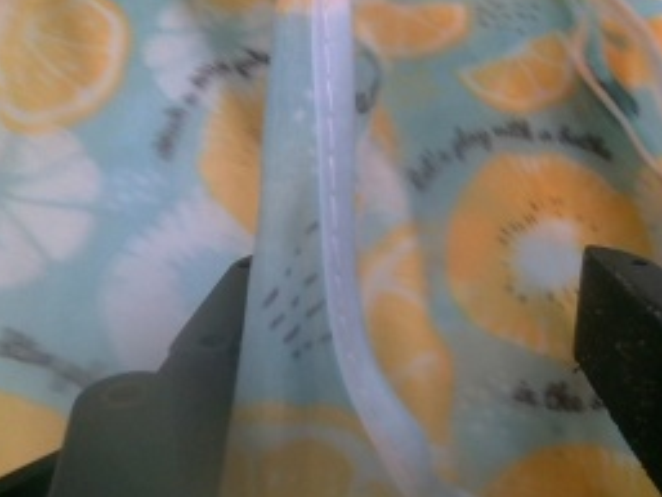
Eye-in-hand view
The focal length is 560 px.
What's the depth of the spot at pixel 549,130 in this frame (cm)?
11 centimeters
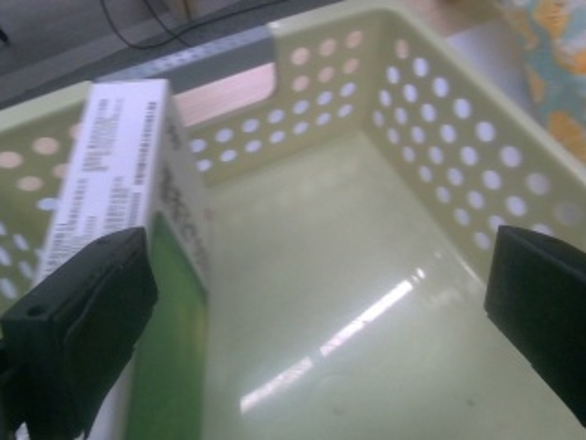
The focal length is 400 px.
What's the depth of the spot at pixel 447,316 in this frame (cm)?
20 centimeters
